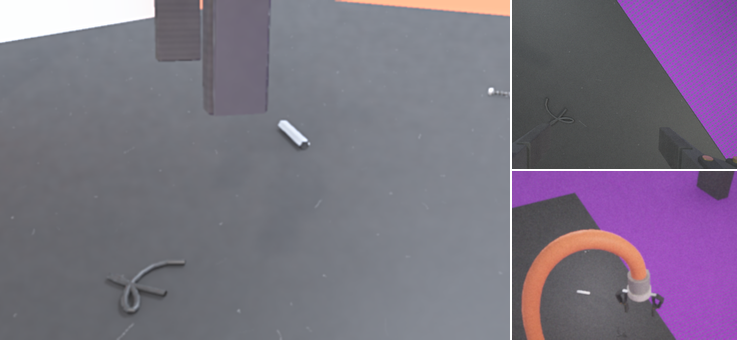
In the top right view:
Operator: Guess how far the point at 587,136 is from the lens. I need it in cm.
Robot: From the lens, the point at 587,136 is about 25.9 centimeters away.
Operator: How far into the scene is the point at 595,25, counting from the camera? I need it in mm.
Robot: The distance from the camera to the point at 595,25 is 245 millimeters.
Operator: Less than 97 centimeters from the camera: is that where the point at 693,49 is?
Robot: no
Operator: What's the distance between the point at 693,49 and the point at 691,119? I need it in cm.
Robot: As the crow flies, the point at 693,49 to the point at 691,119 is 106.0 centimeters.
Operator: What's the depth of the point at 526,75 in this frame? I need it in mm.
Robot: Seen from the camera, the point at 526,75 lies at a depth of 236 millimeters.
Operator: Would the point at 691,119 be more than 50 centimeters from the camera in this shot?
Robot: no
